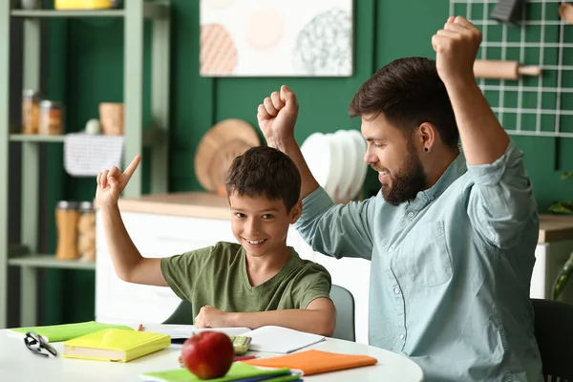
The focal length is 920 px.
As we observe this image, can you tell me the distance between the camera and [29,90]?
4016 mm

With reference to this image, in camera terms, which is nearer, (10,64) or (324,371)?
(324,371)

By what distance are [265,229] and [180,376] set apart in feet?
1.99

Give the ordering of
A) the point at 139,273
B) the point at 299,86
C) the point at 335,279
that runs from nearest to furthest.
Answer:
1. the point at 139,273
2. the point at 335,279
3. the point at 299,86

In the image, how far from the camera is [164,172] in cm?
400

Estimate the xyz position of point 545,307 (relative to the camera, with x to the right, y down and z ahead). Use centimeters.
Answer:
(52, 23, 185)

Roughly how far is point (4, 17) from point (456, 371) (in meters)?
2.81

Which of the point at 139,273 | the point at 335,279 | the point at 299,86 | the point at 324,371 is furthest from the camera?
the point at 299,86

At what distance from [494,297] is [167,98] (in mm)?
2501

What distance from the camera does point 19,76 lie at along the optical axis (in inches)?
161

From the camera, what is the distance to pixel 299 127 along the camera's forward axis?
3723 millimetres

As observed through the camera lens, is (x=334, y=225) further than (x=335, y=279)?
No

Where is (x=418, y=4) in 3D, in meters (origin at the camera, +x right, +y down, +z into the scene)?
(0.49, -0.69, 3.43)

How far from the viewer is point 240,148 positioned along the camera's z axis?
12.3 ft

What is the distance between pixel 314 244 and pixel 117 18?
229 centimetres

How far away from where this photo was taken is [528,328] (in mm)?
1778

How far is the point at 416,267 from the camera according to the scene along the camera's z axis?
181 centimetres

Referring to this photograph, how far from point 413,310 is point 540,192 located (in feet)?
5.10

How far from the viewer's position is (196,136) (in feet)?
13.1

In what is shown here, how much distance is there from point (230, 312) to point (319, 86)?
198 centimetres

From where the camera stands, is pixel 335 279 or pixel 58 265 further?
pixel 58 265

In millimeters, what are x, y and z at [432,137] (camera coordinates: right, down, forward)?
(288, -105, 1828)

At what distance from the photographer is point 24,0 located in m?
3.92
